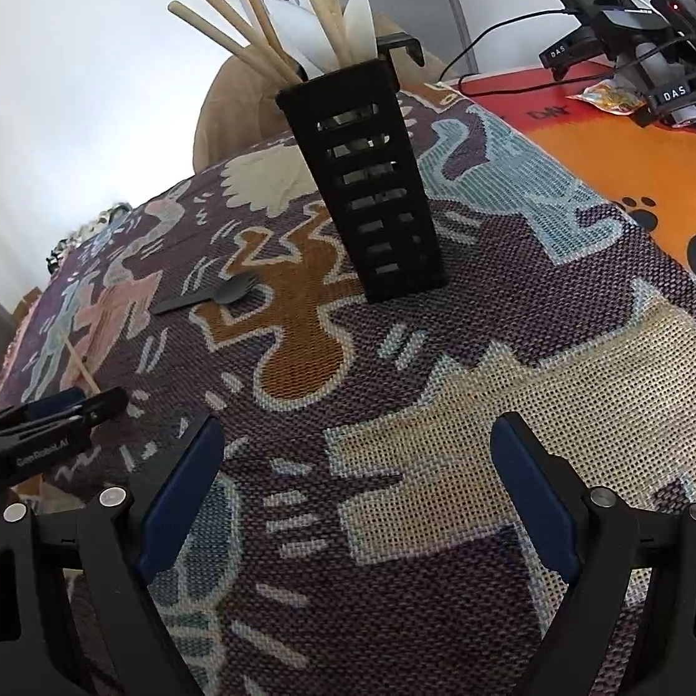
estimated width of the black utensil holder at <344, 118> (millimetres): 42
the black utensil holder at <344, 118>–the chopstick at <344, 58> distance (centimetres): 2.4
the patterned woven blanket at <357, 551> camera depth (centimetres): 11.8
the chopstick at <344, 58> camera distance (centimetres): 11.7
